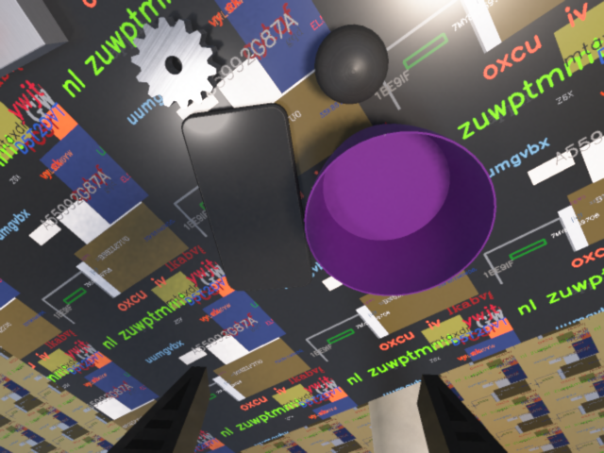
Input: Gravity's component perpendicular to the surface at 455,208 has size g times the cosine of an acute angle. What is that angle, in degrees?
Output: 77
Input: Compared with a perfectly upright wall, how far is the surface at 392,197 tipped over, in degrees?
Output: 90
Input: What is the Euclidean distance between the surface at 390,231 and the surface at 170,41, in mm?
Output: 196
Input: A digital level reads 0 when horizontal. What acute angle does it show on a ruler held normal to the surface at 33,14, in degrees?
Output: 0
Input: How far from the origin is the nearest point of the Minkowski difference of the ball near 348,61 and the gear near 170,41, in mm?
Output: 61
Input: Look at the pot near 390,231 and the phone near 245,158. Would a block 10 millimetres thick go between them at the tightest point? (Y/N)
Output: Y
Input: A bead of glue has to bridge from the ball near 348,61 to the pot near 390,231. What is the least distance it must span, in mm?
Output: 17
